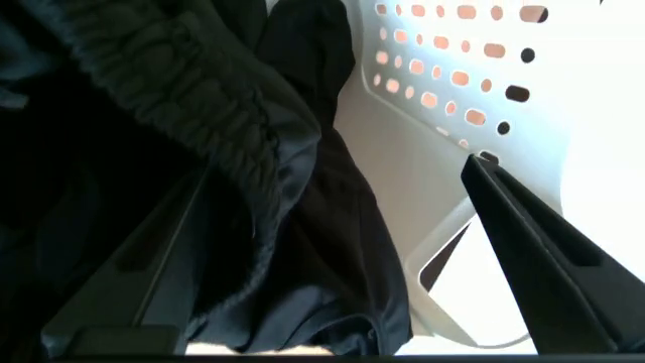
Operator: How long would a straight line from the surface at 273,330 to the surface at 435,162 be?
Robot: 24 cm.
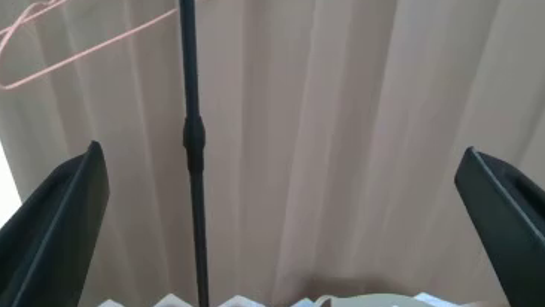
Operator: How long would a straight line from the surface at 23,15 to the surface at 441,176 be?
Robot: 91 cm.
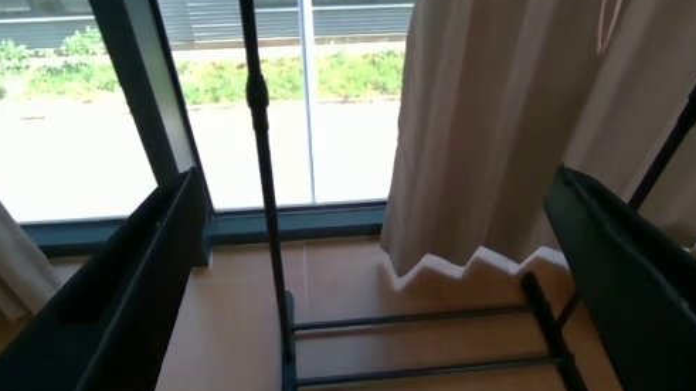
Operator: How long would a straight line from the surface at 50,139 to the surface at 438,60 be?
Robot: 116 cm.
